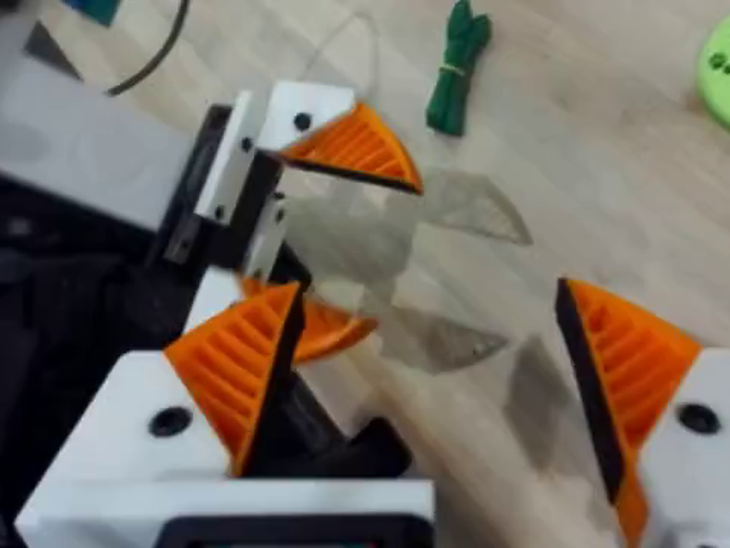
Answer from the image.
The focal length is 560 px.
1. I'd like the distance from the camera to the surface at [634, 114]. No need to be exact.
37 cm
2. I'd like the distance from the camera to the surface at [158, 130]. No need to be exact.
29 cm
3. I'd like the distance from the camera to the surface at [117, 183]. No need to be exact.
29 cm
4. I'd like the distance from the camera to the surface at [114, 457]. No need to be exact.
14 cm
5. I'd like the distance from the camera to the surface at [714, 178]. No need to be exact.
34 cm
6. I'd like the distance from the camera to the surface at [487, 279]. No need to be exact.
41 cm
